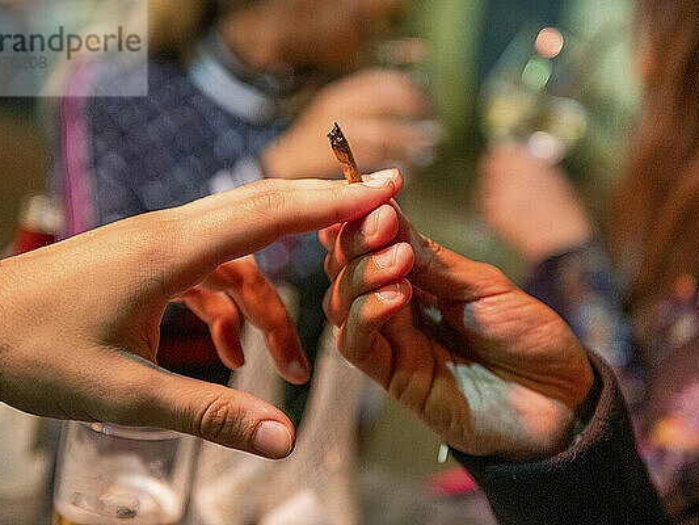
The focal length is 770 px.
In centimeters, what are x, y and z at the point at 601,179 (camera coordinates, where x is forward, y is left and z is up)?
(110, -36, 12)

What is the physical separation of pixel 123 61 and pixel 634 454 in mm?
420

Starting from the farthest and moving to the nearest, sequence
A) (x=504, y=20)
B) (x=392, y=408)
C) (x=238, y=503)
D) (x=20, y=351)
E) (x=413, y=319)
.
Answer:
1. (x=504, y=20)
2. (x=392, y=408)
3. (x=238, y=503)
4. (x=413, y=319)
5. (x=20, y=351)

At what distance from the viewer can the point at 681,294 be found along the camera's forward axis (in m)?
0.75

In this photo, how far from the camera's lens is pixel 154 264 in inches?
12.4

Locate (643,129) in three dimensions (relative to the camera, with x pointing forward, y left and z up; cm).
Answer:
(81, -31, 14)

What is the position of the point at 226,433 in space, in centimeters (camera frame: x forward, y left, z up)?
(32, 5, -7)

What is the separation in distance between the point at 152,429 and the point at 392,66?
1.78 ft

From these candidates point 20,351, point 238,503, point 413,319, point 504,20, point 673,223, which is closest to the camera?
point 20,351

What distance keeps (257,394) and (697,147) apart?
1.64 ft

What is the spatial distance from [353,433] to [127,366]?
319 millimetres

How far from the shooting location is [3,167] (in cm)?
55

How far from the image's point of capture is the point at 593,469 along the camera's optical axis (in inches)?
16.5

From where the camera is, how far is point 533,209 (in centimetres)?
94

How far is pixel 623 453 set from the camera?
0.43 metres

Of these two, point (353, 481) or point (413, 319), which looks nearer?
point (413, 319)

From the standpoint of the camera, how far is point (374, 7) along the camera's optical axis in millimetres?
876

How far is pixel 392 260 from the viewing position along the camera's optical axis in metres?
0.35

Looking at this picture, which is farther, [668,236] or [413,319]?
[668,236]

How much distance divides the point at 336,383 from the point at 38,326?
308 millimetres

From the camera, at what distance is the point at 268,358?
1.79 feet

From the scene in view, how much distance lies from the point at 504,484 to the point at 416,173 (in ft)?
1.65

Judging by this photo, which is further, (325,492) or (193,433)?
(325,492)
